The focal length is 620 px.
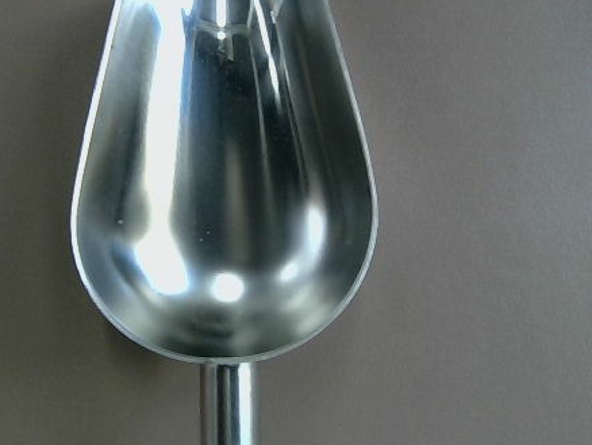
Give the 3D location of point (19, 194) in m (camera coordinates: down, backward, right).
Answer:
(-0.011, -0.239, -0.108)

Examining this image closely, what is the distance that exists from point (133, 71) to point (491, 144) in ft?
0.45

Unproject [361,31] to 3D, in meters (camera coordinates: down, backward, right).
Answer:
(-0.073, -0.245, 0.025)

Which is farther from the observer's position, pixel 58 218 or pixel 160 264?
pixel 58 218

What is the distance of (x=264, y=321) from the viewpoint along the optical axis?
209 millimetres

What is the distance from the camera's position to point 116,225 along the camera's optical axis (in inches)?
8.39

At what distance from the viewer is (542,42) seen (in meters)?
0.25

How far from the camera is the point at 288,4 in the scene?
0.767 feet

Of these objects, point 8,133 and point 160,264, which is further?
point 8,133

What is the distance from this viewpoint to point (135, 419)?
23.5 centimetres

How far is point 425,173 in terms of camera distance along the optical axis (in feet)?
0.80

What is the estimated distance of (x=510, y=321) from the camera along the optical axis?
24.1 centimetres

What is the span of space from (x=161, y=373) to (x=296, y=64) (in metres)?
0.13

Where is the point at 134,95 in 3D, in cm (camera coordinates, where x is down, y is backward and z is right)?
(-4.6, -22.5, -5.8)

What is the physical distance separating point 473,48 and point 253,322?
135mm

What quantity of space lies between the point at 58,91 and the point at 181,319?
10.6 cm

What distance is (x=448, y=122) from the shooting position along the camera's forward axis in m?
0.24

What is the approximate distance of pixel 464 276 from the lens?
0.24 m

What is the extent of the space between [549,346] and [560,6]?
13.0 cm

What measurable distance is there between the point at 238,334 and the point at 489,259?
103 mm
